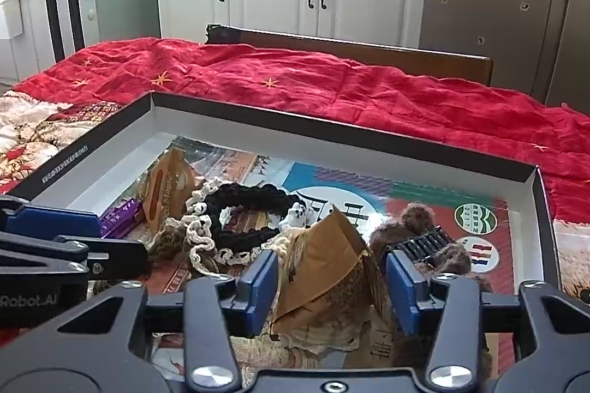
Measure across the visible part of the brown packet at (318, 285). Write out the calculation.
True span ≈ 3.5 cm
Endpoints: (291, 246), (338, 314)
Span in pixels = √((338 - 291)² + (314 - 246)²) = 83 px
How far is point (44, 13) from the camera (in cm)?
189.9
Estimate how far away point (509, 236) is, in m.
0.240
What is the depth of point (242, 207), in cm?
24.5
